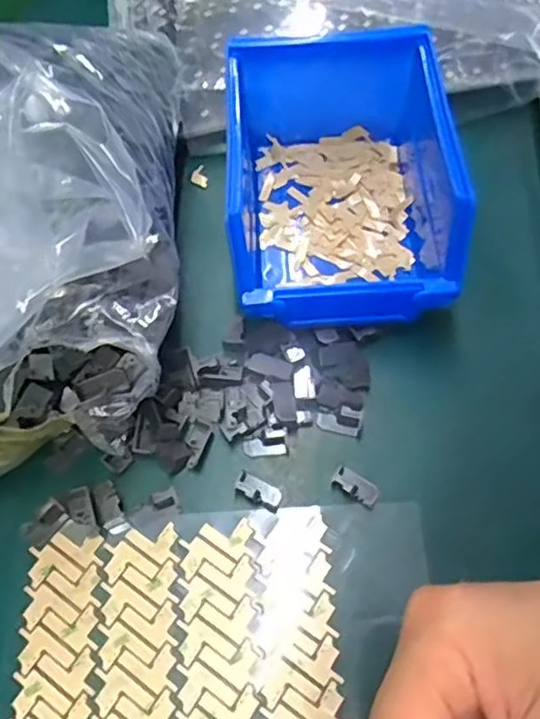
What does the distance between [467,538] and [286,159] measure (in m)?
0.233

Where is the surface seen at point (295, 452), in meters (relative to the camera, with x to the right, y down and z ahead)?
(0.012, 0.044, 0.292)

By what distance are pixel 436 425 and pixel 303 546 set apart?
0.283 ft

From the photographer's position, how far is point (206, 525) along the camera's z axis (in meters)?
0.280

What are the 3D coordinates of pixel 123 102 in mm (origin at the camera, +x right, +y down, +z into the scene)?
(-67, -118, 280)

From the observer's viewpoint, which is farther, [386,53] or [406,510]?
[386,53]

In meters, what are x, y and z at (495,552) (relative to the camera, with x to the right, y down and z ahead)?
(0.099, 0.085, 0.271)

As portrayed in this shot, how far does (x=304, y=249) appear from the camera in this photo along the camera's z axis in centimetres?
33.6

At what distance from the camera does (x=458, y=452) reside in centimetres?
28.9

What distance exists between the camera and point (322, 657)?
0.253m

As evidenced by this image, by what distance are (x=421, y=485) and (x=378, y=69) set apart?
220 millimetres

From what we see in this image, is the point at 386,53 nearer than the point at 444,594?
No

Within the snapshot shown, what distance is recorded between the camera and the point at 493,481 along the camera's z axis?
0.930ft

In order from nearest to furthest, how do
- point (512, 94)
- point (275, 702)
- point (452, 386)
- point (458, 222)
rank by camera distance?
1. point (275, 702)
2. point (458, 222)
3. point (452, 386)
4. point (512, 94)

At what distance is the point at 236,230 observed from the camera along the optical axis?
0.898 ft

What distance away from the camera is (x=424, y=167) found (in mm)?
312

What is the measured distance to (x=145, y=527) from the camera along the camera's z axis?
28.0 cm

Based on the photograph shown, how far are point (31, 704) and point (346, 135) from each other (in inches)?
13.00

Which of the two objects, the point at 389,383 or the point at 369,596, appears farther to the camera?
the point at 389,383

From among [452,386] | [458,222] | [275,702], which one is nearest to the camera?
[275,702]

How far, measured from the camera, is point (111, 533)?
27.9 cm

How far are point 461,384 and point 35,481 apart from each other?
8.29 inches

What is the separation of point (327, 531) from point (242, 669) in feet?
0.217
